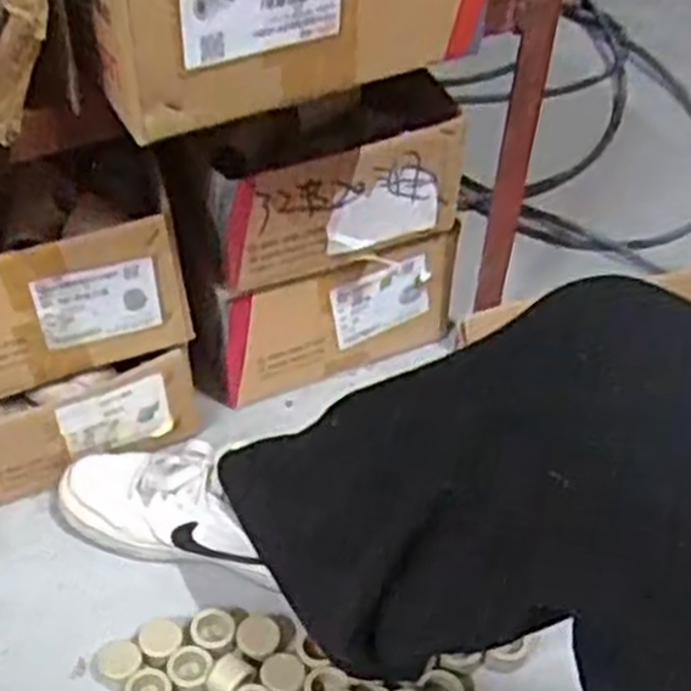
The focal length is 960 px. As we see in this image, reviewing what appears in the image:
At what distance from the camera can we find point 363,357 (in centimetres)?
88.4

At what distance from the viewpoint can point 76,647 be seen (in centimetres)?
69.3

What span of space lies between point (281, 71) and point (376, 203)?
22.8 centimetres

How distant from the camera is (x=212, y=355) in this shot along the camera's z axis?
84.8 centimetres

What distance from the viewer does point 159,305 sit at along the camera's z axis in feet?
2.383

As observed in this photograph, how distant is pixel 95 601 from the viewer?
0.720 m

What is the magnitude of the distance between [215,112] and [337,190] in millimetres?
213

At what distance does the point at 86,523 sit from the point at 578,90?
767mm

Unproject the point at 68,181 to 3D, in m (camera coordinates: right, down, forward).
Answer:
(-0.201, -0.114, 0.705)

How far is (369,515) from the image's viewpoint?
519 mm

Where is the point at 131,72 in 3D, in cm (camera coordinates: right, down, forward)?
(-11.1, -13.5, 51.5)

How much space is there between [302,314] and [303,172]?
0.458 feet

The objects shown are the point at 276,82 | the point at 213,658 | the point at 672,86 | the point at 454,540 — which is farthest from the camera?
the point at 672,86

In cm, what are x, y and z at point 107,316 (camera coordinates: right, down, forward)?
(-17.8, -1.9, 71.6)

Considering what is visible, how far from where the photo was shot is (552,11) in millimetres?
696

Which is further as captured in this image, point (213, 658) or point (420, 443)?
point (213, 658)

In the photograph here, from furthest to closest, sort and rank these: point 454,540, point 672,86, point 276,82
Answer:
point 672,86
point 276,82
point 454,540

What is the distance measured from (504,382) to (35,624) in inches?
17.83

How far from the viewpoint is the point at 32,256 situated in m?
0.656

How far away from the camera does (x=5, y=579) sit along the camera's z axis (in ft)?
2.375

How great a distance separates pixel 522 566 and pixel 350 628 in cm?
17.0

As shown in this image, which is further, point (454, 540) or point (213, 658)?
point (213, 658)

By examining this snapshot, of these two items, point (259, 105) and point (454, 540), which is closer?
point (454, 540)
